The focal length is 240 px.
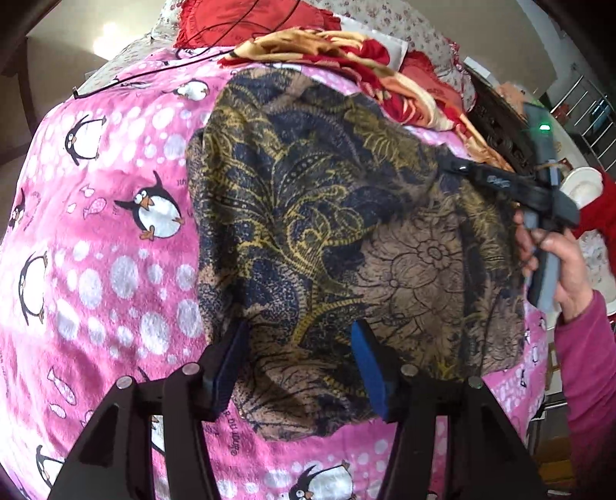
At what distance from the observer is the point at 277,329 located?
0.12 m

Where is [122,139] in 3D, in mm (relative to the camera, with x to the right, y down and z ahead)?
(-144, -102, 134)

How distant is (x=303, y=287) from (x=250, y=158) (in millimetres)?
82

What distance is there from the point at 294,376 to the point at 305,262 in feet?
0.21

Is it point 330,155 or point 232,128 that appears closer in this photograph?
point 232,128

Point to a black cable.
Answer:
(129,78)

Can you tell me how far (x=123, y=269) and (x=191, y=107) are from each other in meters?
0.14

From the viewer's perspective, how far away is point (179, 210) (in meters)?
0.14

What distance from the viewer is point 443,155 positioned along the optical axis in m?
0.22

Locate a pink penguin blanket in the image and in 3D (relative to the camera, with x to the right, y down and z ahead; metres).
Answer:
(96, 269), at (-0.117, 0.004, 0.100)

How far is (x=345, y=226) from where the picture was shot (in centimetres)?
14.4

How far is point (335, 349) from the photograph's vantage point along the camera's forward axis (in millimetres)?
130

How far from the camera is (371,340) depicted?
95 mm

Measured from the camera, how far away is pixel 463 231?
0.19 meters

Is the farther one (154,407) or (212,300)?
(212,300)

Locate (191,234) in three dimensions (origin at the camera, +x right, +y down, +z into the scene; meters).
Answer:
(-0.068, -0.019, 0.139)

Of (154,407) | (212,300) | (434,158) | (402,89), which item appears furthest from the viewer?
(402,89)

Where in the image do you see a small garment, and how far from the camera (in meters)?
(315,215), 0.139 meters

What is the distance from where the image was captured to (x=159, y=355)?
0.358 ft

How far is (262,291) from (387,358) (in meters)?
0.07
